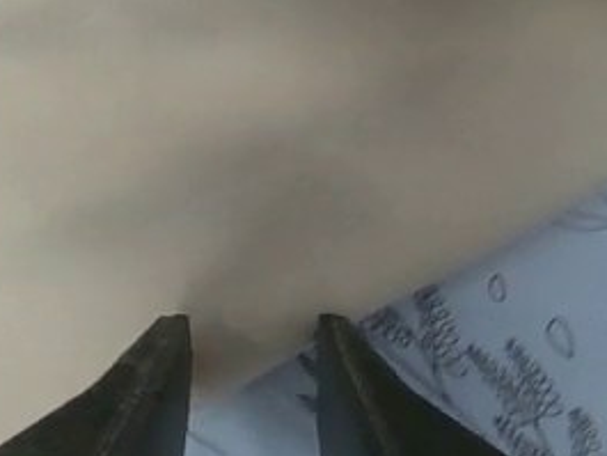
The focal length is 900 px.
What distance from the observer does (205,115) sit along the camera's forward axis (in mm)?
144

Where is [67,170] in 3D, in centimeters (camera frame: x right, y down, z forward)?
(-4.0, -1.0, 15.2)

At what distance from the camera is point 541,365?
0.154 m

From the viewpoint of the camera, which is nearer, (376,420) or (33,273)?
(376,420)

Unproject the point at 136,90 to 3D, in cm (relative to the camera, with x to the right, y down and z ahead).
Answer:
(-2.7, -2.2, 14.5)

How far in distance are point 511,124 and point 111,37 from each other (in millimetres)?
64

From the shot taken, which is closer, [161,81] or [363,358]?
[363,358]

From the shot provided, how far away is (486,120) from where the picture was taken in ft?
0.460

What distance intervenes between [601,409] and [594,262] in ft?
0.083

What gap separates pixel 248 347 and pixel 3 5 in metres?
0.070

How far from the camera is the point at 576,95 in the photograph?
0.449ft

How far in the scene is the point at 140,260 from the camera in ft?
0.512

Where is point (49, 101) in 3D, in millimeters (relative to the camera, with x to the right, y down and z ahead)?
(-42, -21, 148)

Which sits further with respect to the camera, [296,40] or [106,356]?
[106,356]

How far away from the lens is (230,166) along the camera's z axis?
14.7cm

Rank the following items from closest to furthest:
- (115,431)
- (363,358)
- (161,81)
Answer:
(115,431) → (363,358) → (161,81)

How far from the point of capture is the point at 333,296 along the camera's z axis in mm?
153

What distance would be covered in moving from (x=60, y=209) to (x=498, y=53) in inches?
3.03

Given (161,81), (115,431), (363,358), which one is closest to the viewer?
(115,431)

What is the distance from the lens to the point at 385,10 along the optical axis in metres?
0.137

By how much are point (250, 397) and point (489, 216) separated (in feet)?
0.181

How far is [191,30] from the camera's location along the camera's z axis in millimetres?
140

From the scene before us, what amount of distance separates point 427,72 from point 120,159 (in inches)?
2.04
